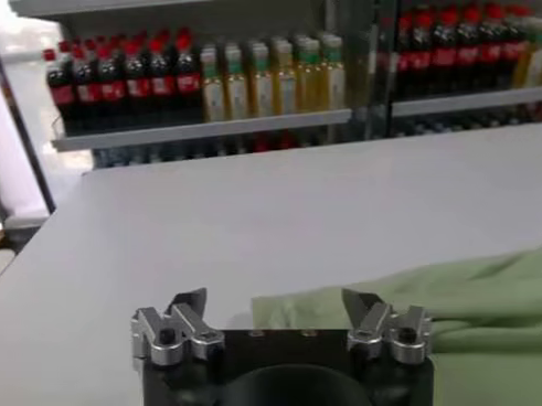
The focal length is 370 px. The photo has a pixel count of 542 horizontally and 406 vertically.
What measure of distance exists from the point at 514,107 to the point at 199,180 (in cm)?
136.8

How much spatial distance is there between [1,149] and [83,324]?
179.6cm

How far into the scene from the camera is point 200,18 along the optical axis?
3.997 ft

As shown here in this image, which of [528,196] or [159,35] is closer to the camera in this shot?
[528,196]

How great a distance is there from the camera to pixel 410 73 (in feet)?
3.606

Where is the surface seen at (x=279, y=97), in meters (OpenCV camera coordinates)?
(0.024, -0.307, 1.072)

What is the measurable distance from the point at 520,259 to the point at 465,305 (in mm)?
101

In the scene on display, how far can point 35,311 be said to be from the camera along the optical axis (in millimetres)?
331

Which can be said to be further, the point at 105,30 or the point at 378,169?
the point at 105,30

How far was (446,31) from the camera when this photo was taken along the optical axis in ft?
3.512

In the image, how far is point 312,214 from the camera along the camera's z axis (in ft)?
1.517

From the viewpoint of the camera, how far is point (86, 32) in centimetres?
120.2

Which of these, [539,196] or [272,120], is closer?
[539,196]

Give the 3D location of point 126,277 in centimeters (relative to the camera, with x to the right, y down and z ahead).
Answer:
(-15.1, 7.7, 37.0)

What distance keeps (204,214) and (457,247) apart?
0.976 feet

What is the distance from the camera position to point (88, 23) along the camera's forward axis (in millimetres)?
1189

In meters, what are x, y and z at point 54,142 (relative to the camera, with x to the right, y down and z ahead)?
(-0.633, -0.176, 1.030)

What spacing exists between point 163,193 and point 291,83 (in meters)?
0.659

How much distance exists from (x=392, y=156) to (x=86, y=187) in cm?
49.6

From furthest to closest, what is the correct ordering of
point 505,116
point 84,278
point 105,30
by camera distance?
point 505,116 > point 105,30 > point 84,278

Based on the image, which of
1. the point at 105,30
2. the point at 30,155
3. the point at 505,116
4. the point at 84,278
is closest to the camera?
the point at 84,278

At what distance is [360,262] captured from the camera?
37.8 cm

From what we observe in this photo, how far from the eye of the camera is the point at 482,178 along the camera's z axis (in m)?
0.525
